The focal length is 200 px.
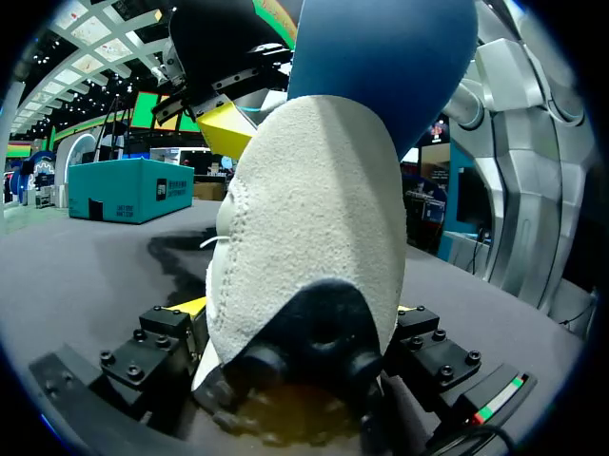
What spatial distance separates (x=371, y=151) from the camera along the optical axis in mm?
63

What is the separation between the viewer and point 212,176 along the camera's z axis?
3.980 m

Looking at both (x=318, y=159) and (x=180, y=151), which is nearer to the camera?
(x=318, y=159)

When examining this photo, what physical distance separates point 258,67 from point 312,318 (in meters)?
0.166

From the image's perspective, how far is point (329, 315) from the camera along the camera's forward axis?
1.99 inches

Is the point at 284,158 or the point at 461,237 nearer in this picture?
the point at 284,158

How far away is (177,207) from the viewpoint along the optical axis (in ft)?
1.773

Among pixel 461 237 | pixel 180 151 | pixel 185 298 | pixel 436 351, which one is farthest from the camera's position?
pixel 180 151

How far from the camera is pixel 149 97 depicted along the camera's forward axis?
354.3 cm

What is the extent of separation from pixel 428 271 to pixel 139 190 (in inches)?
21.97

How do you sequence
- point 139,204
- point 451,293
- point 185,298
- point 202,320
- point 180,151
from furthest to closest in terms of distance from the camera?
1. point 180,151
2. point 139,204
3. point 451,293
4. point 185,298
5. point 202,320

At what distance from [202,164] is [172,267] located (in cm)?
482.0

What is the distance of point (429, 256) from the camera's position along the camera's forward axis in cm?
34.0

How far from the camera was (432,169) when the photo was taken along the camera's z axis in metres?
3.472

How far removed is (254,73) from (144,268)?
0.221 m

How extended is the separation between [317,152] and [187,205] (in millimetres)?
692

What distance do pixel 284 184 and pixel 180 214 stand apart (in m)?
0.546

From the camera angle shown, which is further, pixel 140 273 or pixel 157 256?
pixel 157 256

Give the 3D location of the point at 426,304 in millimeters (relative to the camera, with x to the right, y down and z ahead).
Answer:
(134, 80, 166)

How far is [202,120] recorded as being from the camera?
0.341 feet

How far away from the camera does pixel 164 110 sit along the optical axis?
0.106 meters

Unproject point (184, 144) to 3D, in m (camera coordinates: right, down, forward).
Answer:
(-2.888, -2.103, 4.233)

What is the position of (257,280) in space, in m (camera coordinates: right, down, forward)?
(-0.011, 0.015, 0.054)
